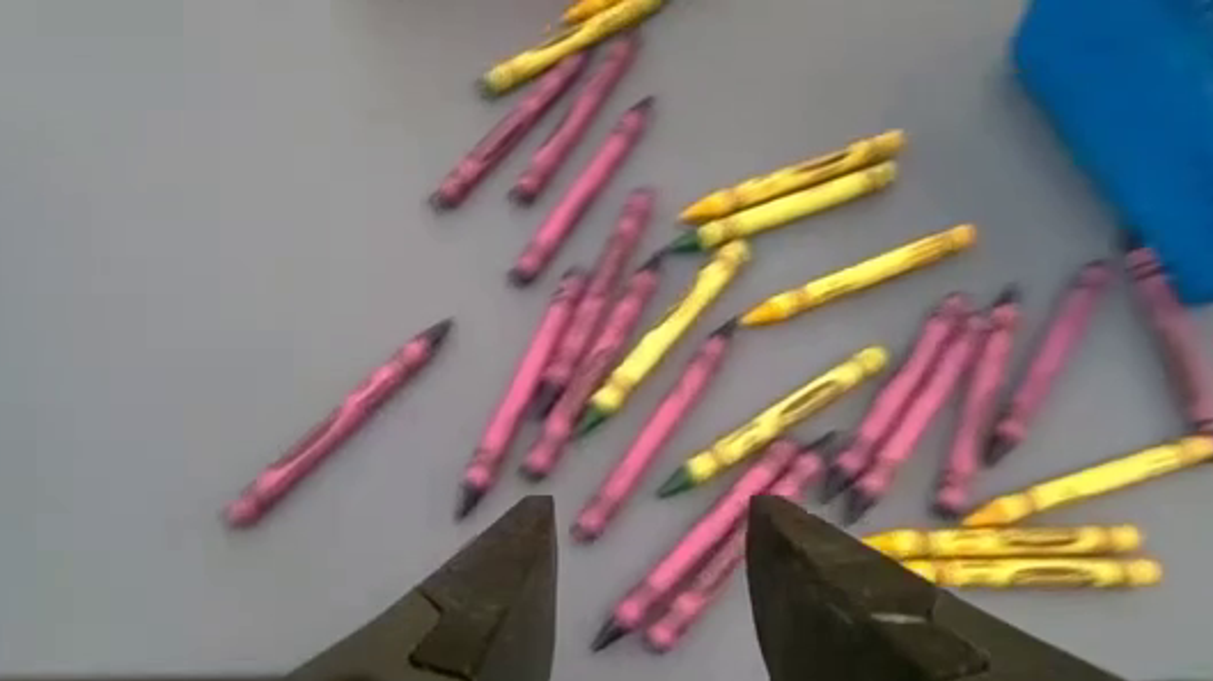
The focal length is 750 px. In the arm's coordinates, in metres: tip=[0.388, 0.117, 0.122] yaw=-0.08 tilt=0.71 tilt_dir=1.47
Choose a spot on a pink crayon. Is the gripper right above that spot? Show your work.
Pink crayon: at (400, 368)
Where the gripper would land: (610, 609)
Offset right in the picture ≈ -0.068 m
Offset up in the picture ≈ 0.075 m
Picture right, in the arm's axes = (cos(yaw), sin(yaw)) = (cos(-0.08), sin(-0.08)) = (0.997, -0.080)
Picture up, in the arm's axes = (-sin(yaw), cos(yaw)) = (0.080, 0.997)
Move = offset right × picture right + offset up × picture up = -0.068 × (0.997, -0.080) + 0.075 × (0.080, 0.997) = (-0.062, 0.080) m
Target = tip + move = (0.388, 0.117) + (-0.062, 0.080) = (0.326, 0.197) m
Distance to move = √((-0.062)² + 0.080²) = 0.101 m
Lined up (within 0.02 m)? 0.101 ≥ 0.02, so no
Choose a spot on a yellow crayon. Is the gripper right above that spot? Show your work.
Yellow crayon: at (920, 253)
Where the gripper would land: (610, 609)
Offset right in the picture ≈ 0.112 m
Offset up in the picture ≈ 0.123 m
Picture right, in the arm's axes = (cos(yaw), sin(yaw)) = (cos(-0.08), sin(-0.08)) = (0.997, -0.080)
Picture up, in the arm's axes = (-sin(yaw), cos(yaw)) = (0.080, 0.997)
Move = offset right × picture right + offset up × picture up = 0.112 × (0.997, -0.080) + 0.123 × (0.080, 0.997) = (0.122, 0.114) m
Target = tip + move = (0.388, 0.117) + (0.122, 0.114) = (0.510, 0.231) m
Distance to move = √(0.122² + 0.114²) = 0.167 m
Lined up (within 0.02 m)? 0.167 ≥ 0.02, so no
